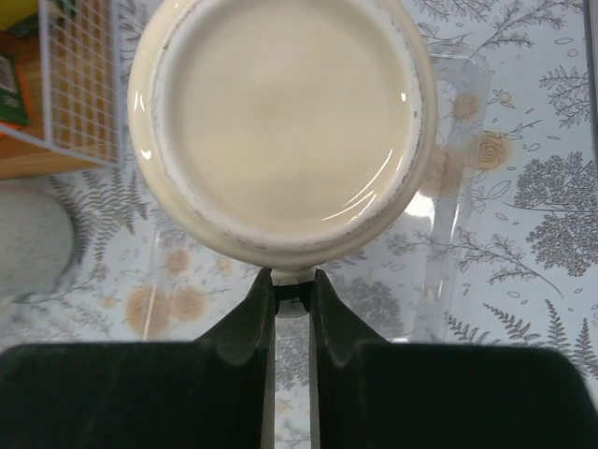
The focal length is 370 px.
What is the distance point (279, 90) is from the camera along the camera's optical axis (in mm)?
96

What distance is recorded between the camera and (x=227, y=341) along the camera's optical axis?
0.077m

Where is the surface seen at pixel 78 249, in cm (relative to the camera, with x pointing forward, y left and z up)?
(35.2, 21.4, -2.0)

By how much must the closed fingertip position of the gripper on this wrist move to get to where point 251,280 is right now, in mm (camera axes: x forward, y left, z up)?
(166, 39, -25)

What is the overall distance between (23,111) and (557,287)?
0.482m

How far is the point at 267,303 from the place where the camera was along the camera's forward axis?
0.104 meters

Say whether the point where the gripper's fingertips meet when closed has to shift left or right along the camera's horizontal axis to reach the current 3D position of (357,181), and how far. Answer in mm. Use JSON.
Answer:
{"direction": "right", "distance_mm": 17}

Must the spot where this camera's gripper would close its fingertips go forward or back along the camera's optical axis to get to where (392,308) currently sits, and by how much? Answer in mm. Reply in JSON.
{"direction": "forward", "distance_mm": 142}

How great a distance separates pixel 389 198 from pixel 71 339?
369 mm

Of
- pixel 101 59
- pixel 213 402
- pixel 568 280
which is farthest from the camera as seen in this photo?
pixel 101 59

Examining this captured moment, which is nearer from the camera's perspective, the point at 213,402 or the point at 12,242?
the point at 213,402

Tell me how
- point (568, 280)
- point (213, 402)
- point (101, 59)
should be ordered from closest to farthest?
1. point (213, 402)
2. point (568, 280)
3. point (101, 59)

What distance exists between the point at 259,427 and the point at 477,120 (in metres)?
0.288

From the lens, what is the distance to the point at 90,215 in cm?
35.0

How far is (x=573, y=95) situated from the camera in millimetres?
268

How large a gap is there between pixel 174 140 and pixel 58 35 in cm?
35.1

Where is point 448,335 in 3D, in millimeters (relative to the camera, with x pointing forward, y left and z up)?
(283, -115, -82)

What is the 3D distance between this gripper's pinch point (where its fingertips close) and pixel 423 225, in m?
0.171

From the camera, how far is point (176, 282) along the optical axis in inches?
13.00

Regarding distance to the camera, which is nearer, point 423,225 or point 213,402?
point 213,402

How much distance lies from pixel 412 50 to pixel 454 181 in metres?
0.207

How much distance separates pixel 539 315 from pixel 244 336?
271 mm

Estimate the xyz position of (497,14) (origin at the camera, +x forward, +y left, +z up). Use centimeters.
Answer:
(27.9, -15.3, 16.5)

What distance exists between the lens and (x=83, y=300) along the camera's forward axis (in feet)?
1.148

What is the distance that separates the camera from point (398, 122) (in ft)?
0.325

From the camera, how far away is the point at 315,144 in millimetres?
99

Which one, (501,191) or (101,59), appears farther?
(101,59)
